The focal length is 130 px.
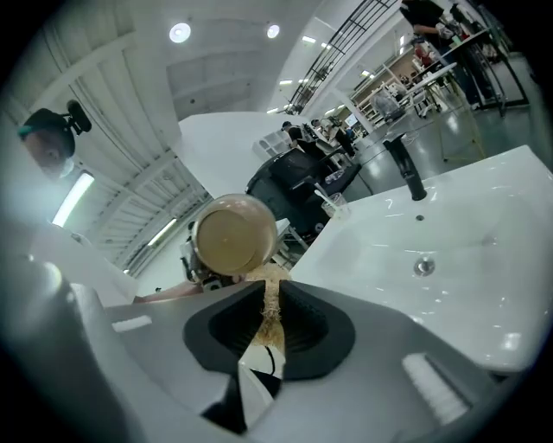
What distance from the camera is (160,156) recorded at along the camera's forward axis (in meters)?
1.816

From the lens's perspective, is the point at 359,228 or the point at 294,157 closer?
the point at 359,228

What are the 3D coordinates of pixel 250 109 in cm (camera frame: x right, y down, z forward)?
(-114.8, -562.9, 568.6)

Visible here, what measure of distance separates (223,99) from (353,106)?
5.549 meters

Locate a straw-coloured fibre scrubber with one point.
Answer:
(270, 278)

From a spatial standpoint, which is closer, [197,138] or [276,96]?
[197,138]

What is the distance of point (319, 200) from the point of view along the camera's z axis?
110.4cm

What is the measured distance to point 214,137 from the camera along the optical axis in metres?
2.613

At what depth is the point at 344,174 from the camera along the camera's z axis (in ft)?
3.551

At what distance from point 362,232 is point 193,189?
173.67 inches

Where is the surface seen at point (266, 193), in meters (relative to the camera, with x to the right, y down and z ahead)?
(-0.067, -0.283, 1.553)

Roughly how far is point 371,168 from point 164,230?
5.456 meters

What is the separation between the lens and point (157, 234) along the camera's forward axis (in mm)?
3311

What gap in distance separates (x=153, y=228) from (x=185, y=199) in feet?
4.428

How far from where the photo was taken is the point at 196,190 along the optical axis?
381.9 cm

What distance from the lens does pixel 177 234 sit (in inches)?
151.62

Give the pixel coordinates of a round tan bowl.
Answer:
(231,233)

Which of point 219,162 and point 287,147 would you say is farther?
point 287,147

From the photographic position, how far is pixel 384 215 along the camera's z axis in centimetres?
31.3
